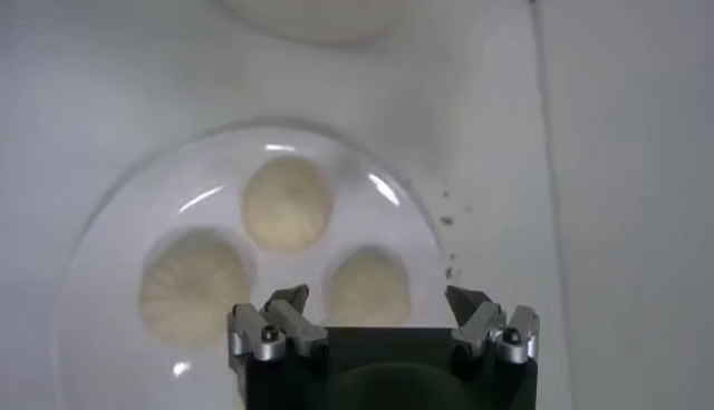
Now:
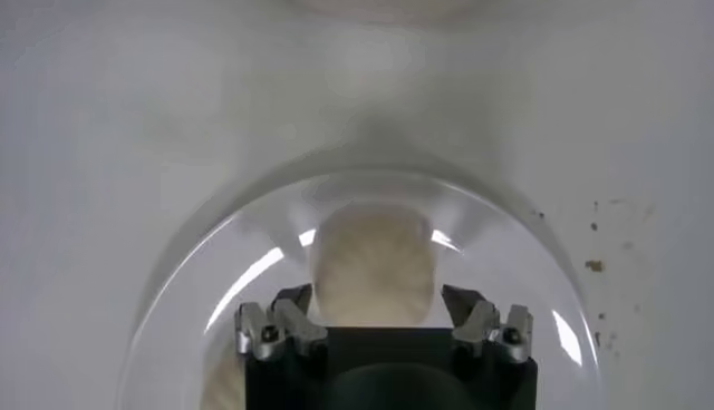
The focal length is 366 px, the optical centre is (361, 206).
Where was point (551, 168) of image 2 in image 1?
[418, 150]
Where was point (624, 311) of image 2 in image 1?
[467, 255]
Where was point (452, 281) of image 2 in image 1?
[344, 221]
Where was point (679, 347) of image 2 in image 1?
[504, 283]
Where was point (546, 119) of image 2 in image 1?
[415, 117]
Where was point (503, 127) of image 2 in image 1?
[386, 118]
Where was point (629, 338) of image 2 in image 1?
[470, 275]
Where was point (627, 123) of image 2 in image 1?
[469, 126]
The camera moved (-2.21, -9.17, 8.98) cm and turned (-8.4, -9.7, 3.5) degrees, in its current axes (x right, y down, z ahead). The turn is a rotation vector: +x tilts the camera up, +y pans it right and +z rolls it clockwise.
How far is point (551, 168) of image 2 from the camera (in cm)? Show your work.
In image 1: (418, 150)
Lens distortion: small
Corrected for the turn = (418, 150) rotated by (8.4, 9.7, -3.5) degrees = (482, 84)
Parallax in y = 84 − 168 = -84 px
Pixels from centre = 84 − 206 = -122 px
Depth = (focal length × move down − pixels from centre × move ahead) ÷ parallax = (366 × (-9.17) − (-122) × 8.98) ÷ (-84) = (-3356.22 − (-1095.56)) ÷ (-84) = -2260.66 ÷ (-84) = 26.9 cm
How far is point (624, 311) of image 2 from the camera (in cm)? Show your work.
In image 1: (467, 255)
Lens distortion: small
Corrected for the turn = (467, 255) rotated by (8.4, 9.7, -3.5) degrees = (539, 194)
Parallax in y = 194 − 311 = -117 px
Pixels from centre = 194 − 206 = -12 px
Depth = (focal length × move down − pixels from centre × move ahead) ÷ parallax = (366 × (-9.17) − (-12) × 8.98) ÷ (-117) = (-3356.22 − (-107.76)) ÷ (-117) = -3248.46 ÷ (-117) = 27.8 cm
